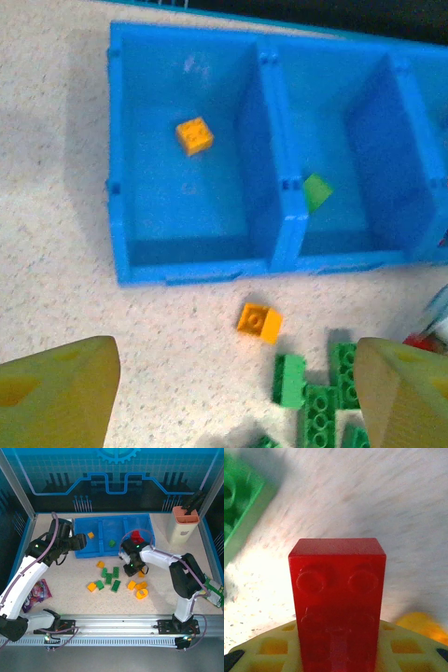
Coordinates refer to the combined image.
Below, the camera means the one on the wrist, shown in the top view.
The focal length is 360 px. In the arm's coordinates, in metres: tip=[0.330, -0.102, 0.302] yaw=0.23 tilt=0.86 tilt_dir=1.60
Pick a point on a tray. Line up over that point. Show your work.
Tray: pixel (184, 266)
Going straight down, the gripper lands at: (169, 360)
Offset right in the picture ≈ 0.005 m
Offset up in the picture ≈ 0.081 m
Picture right, in the arm's axes = (cos(yaw), sin(yaw)) = (cos(0.23), sin(0.23)) = (0.974, 0.228)
Picture up, in the arm's axes = (-sin(yaw), cos(yaw)) = (-0.228, 0.974)
Move = offset right * picture right + offset up * picture up = 0.005 * (0.974, 0.228) + 0.081 * (-0.228, 0.974) = (-0.014, 0.080) m
Goal = tip + move = (0.330, -0.102) + (-0.014, 0.080) = (0.316, -0.022) m
Distance to move = sqrt((-0.014)^2 + 0.080^2) = 0.081 m
Lined up to begin with (within 0.02 m)? 0.081 >= 0.02, so no
